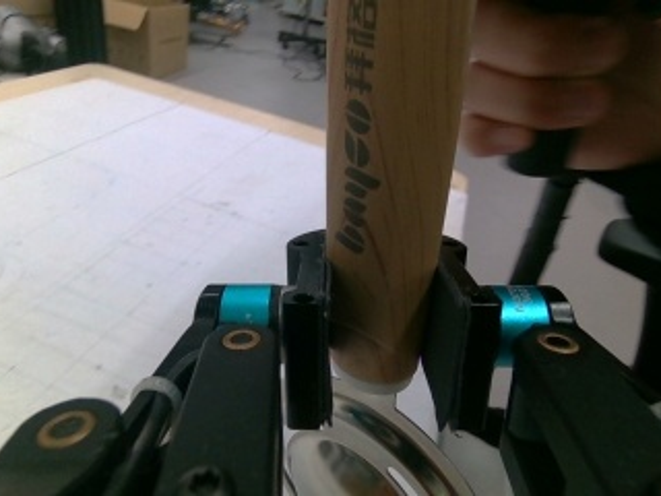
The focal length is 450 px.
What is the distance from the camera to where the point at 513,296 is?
0.08 metres

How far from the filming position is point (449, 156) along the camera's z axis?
0.08 metres

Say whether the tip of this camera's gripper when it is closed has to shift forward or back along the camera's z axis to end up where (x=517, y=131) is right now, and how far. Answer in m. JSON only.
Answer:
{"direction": "forward", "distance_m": 0.039}

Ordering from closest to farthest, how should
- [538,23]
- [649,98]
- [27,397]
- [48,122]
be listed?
1. [538,23]
2. [649,98]
3. [27,397]
4. [48,122]

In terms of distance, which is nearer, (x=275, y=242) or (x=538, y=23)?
(x=538, y=23)

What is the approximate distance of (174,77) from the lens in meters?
2.51

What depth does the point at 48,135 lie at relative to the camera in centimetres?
43.1

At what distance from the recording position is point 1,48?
1.94 m

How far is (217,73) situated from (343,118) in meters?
2.95

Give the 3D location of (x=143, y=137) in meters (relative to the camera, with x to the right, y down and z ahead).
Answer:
(-0.196, -0.116, 0.465)

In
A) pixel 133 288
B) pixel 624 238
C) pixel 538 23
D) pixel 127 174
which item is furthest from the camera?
pixel 127 174

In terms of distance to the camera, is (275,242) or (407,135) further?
(275,242)

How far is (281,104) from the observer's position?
2503mm

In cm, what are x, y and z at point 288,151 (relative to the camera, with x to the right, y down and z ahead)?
(-4.8, -11.0, 51.0)

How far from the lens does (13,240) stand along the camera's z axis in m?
0.30

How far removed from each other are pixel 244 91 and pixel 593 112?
261.4 cm

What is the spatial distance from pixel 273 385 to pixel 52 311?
0.25 m

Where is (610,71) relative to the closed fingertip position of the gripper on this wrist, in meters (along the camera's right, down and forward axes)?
(0.086, -0.066, 0.039)

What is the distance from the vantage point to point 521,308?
0.08 m

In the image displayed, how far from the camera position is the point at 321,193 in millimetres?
445

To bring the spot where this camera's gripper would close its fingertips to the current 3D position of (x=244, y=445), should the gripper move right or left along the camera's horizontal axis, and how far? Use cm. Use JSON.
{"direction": "left", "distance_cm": 2.0}

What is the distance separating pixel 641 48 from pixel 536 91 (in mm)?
40

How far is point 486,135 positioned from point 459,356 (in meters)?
0.10

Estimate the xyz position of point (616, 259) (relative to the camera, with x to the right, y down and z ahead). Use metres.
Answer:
(0.219, 0.009, 0.342)

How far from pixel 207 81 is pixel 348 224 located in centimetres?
277.0

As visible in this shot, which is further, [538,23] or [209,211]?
[209,211]

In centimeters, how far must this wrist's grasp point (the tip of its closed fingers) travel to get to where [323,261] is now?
2.4
